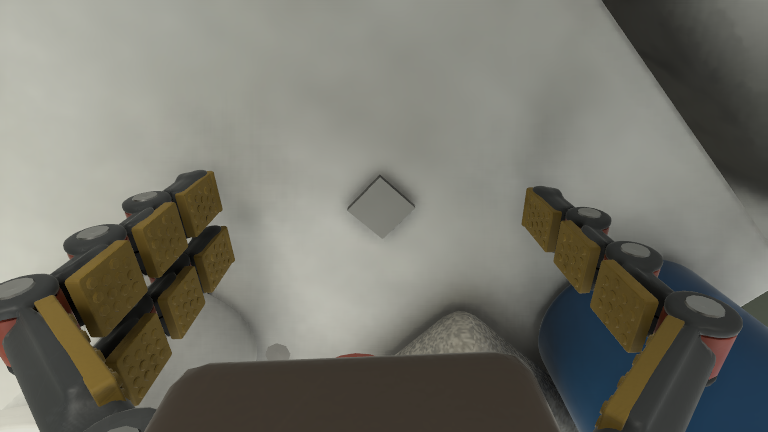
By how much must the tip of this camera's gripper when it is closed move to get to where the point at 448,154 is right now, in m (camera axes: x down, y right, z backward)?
(-0.027, 0.035, -0.013)

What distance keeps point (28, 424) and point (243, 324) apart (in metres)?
0.100

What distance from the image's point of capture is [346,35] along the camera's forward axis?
15.8 cm

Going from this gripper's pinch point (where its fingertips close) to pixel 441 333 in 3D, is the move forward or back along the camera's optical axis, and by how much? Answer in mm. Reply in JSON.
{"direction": "forward", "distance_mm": 37}

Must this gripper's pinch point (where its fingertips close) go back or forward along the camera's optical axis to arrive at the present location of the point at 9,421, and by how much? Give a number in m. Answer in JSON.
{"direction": "back", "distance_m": 0.040}

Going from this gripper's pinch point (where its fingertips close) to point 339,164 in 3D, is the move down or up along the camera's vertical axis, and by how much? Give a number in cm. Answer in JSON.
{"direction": "up", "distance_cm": 2.3}

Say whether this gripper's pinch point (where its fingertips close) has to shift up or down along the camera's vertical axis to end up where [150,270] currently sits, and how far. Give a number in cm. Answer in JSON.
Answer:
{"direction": "down", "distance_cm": 1.9}

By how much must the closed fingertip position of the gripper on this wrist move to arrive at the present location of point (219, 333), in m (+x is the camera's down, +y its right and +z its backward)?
(0.064, -0.082, -0.030)

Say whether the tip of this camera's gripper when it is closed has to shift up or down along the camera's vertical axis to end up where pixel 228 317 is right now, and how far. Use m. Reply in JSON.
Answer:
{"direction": "down", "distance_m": 0.059}

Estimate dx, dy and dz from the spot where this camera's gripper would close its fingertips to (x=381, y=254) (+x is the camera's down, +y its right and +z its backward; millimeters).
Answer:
(23, 3, -37)

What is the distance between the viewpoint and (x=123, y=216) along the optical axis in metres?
0.192

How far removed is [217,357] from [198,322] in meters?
0.021

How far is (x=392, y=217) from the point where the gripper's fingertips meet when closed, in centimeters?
2.3

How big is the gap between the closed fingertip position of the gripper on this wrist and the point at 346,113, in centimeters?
4.6

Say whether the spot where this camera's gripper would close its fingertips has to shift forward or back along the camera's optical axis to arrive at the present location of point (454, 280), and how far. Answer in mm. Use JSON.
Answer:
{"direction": "forward", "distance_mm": 46}

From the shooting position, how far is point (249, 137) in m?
0.176

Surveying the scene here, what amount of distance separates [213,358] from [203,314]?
2.6 centimetres

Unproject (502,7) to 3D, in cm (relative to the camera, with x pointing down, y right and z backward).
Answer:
(-8.6, 4.9, -15.5)

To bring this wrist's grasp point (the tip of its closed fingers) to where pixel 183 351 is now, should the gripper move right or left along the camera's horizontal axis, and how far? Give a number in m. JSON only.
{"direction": "left", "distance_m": 0.089}

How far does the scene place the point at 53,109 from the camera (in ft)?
0.552
